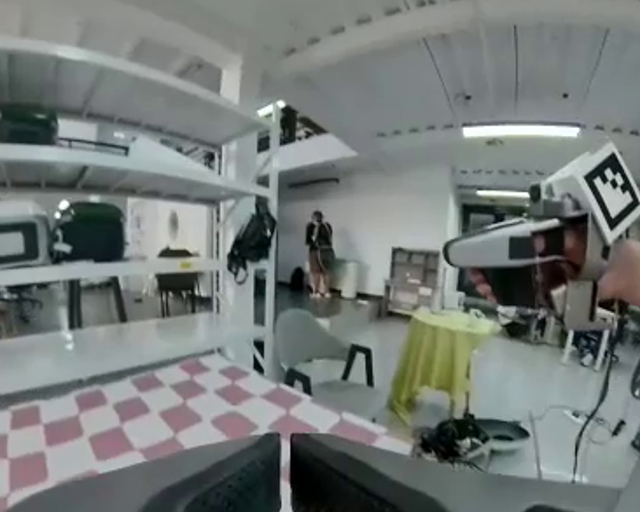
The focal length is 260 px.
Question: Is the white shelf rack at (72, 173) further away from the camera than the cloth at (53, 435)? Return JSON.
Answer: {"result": true}

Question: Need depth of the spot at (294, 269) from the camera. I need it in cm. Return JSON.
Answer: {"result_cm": 591.0}

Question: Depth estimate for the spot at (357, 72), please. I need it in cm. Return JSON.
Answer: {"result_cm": 253.9}

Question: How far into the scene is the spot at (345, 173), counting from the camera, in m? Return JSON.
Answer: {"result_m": 5.470}

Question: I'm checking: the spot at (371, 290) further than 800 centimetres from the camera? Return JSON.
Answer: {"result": false}

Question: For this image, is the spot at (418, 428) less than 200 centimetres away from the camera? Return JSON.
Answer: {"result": true}

